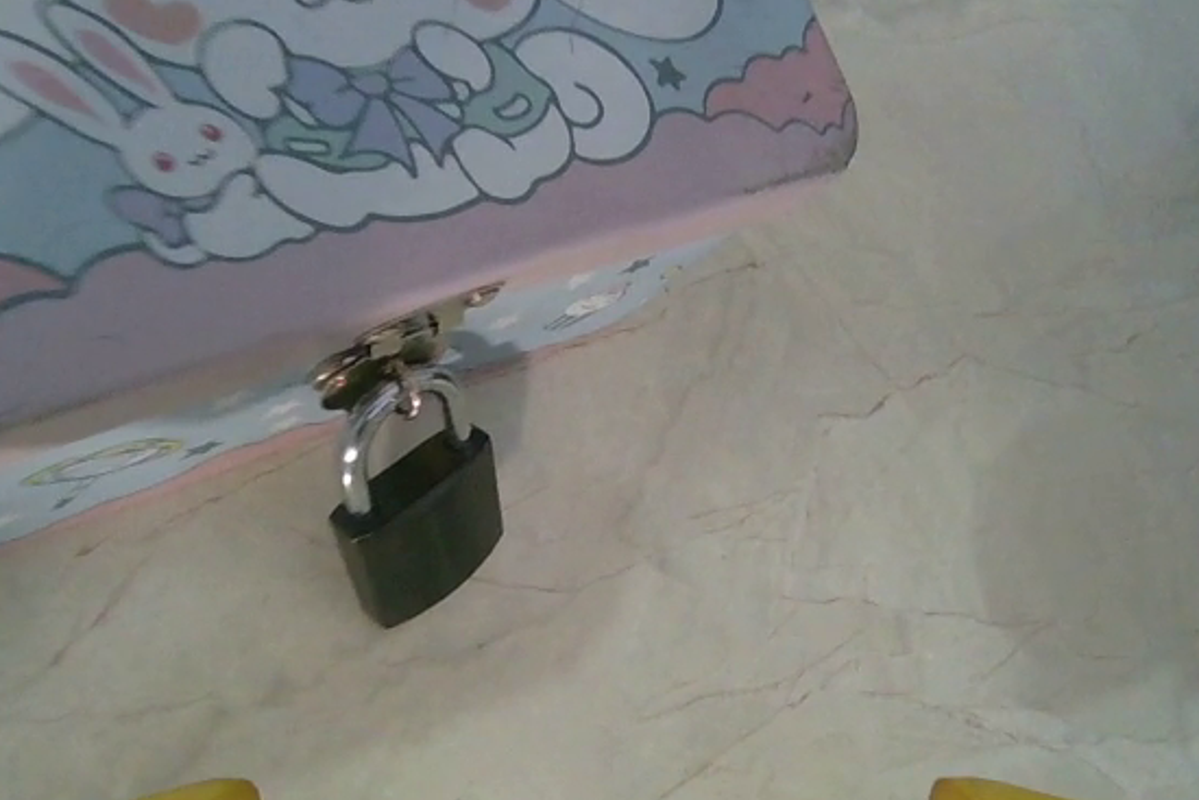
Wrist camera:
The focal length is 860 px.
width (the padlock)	0.032 meters
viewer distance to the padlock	0.146 meters
